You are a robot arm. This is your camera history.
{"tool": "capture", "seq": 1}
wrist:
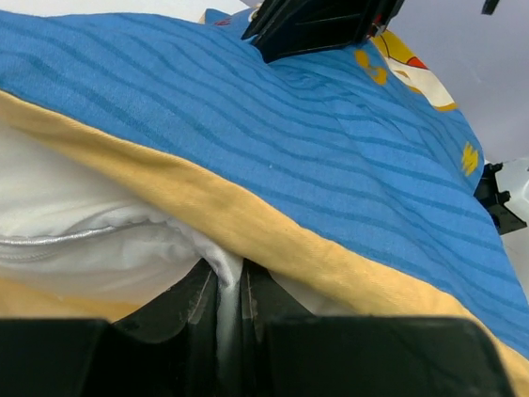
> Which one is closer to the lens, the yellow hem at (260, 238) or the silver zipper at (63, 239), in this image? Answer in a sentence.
The yellow hem is closer to the camera.
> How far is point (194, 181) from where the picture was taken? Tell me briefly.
Somewhere near 12.1 cm.
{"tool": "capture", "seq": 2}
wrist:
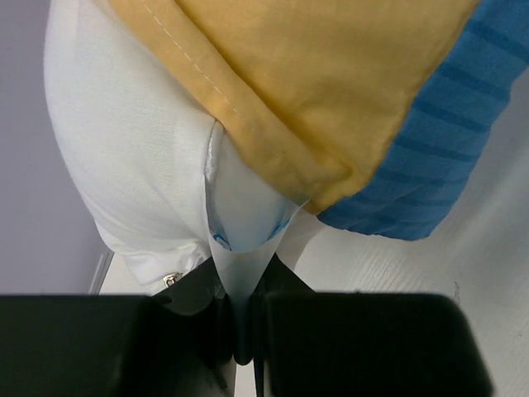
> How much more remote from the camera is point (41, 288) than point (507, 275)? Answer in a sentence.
I'd say 24.3 cm.
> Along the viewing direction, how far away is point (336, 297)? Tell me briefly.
Approximately 3.3 cm.
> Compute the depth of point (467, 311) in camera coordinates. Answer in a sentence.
Point (467, 311) sits about 3.2 cm away.
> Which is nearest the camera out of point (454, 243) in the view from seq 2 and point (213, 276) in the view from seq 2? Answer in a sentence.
Point (213, 276) in the view from seq 2 is closest.
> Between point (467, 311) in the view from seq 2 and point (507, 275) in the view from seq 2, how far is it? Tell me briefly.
Around 27.7 cm, point to point.
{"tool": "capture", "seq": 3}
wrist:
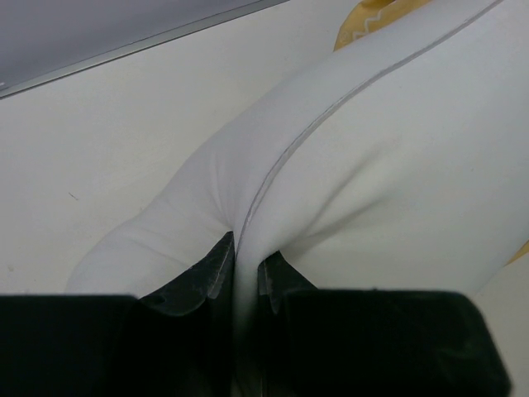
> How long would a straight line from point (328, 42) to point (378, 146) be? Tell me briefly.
roughly 45.5 cm
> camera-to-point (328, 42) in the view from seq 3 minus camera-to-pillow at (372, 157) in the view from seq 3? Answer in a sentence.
Point (328, 42) in the view from seq 3 sits 38.3 cm further back.
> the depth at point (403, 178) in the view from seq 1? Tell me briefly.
Estimated at 21.8 cm.
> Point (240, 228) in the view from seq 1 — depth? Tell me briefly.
11.5 cm.
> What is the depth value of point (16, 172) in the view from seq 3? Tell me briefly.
Looks like 42.5 cm.
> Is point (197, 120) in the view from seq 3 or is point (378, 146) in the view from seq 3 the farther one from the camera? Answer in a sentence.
That's point (197, 120) in the view from seq 3.
